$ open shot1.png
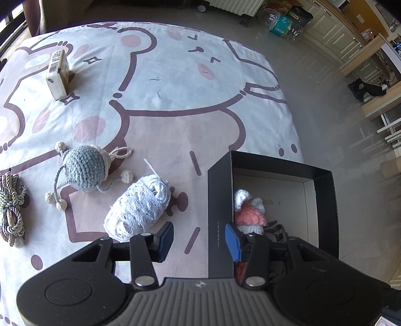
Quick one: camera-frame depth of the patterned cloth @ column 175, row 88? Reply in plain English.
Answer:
I'd estimate 28.0 centimetres.
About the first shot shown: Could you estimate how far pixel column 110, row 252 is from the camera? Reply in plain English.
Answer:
It's about 8.0 centimetres away.
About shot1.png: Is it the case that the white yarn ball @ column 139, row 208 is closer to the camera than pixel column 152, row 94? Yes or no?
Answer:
Yes.
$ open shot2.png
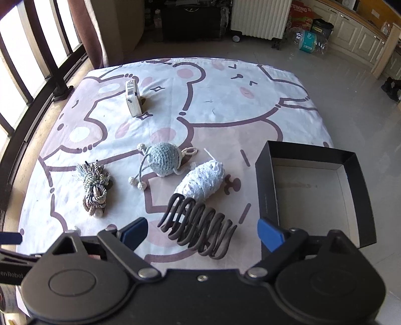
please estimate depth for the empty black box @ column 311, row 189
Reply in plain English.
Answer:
It's 30.4 centimetres away.
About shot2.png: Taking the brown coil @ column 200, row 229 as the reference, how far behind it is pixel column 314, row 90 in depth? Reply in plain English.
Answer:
51.5 centimetres, approximately.
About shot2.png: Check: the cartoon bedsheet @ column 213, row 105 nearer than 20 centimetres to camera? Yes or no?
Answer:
No.
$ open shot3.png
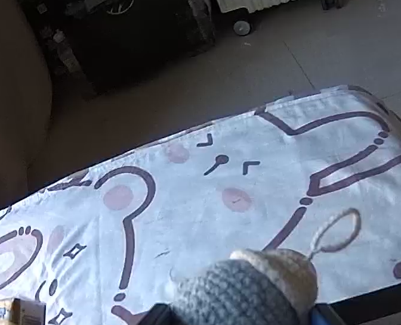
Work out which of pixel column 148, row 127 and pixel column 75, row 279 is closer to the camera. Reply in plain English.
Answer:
Pixel column 75, row 279 sits closer.
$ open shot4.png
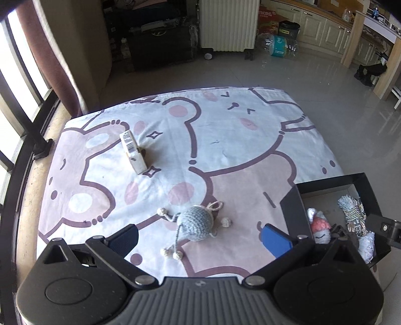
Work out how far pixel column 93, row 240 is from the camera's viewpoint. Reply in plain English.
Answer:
Approximately 8.3 centimetres.
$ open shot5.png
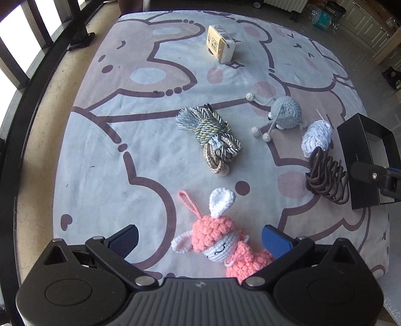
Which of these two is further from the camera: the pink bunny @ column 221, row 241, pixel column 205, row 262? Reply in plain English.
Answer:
Pixel column 205, row 262 is further away.
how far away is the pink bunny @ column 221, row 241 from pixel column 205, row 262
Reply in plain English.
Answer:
Straight line: 5.5 centimetres.
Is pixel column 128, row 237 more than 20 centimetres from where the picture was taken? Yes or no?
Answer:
No.
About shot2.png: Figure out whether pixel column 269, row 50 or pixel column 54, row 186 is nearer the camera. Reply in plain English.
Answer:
Pixel column 54, row 186 is nearer.
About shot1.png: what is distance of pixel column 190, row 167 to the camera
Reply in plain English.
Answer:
Pixel column 190, row 167 sits about 25.1 centimetres away.
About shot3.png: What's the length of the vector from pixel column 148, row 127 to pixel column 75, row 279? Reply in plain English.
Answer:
That's roughly 57.4 centimetres.
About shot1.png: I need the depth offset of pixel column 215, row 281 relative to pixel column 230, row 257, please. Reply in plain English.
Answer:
Close to -11.3 centimetres.
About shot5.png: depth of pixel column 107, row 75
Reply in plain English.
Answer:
27.9 centimetres, roughly.
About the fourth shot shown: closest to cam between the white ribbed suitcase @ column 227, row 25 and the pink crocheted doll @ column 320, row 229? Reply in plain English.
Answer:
The pink crocheted doll is the nearer one.
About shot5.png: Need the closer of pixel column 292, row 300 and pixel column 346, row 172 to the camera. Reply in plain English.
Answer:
Pixel column 292, row 300 is nearer the lens.
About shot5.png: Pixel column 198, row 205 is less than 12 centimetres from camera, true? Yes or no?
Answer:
No.
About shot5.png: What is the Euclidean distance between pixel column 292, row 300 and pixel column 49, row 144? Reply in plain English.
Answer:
Somewhere around 44.3 centimetres.
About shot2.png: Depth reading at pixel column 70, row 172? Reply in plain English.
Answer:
Approximately 30.9 centimetres.
